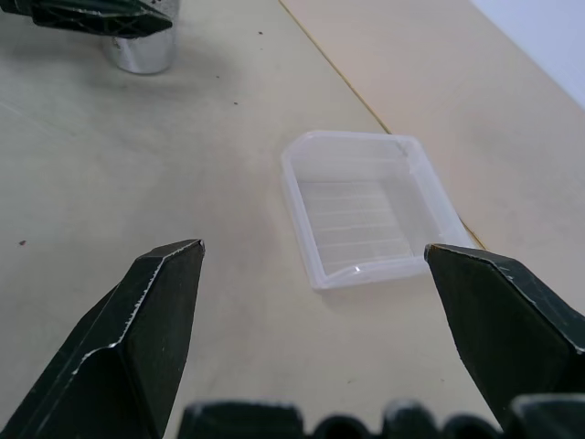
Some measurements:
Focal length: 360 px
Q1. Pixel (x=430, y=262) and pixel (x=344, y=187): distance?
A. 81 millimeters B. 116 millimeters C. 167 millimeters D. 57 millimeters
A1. C.

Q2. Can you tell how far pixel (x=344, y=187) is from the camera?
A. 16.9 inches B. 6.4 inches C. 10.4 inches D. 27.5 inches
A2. C.

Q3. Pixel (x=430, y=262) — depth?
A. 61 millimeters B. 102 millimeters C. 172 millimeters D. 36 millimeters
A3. B.

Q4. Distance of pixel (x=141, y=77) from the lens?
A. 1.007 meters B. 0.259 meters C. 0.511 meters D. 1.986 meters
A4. B.

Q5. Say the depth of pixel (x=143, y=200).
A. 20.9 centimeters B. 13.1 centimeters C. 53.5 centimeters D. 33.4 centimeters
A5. A.

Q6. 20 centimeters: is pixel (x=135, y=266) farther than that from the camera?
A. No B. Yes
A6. A.

